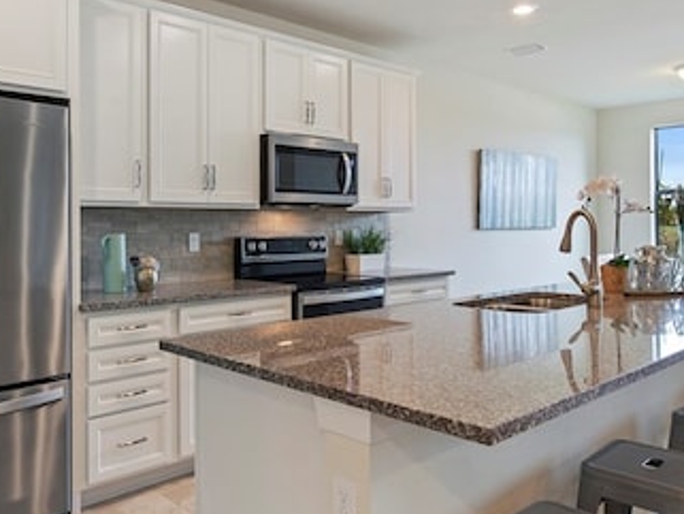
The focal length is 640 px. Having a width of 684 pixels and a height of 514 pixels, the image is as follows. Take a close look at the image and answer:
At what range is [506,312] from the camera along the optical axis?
246 centimetres

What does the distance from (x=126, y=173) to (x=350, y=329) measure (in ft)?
5.77

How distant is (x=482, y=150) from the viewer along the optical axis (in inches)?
241

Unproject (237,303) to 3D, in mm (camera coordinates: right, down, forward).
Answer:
(-564, 249, 3391)

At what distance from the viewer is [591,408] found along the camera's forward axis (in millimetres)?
2155

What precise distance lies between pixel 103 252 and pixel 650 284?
2.69 meters

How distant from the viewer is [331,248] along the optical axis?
4.77 metres

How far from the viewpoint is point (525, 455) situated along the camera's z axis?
1.83m

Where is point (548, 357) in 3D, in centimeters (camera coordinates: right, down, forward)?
(51, 25, 162)

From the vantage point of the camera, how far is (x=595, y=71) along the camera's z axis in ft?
19.7

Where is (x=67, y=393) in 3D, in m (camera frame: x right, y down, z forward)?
(-1.17, 0.58, 2.66)

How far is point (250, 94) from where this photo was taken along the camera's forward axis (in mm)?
3754

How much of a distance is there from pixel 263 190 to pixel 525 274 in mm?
3874

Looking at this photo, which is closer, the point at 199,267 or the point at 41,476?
the point at 41,476

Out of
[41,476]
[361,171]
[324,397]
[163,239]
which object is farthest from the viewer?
[361,171]

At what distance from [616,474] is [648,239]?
6874 mm

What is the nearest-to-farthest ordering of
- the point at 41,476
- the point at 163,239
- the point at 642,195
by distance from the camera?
the point at 41,476 → the point at 163,239 → the point at 642,195

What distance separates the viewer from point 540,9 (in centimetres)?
422

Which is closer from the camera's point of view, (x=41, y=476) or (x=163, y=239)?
(x=41, y=476)

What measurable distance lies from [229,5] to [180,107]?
104 cm

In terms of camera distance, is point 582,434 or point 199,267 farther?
point 199,267

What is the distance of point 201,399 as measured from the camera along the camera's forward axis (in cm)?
184

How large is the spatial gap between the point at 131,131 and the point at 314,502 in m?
2.36
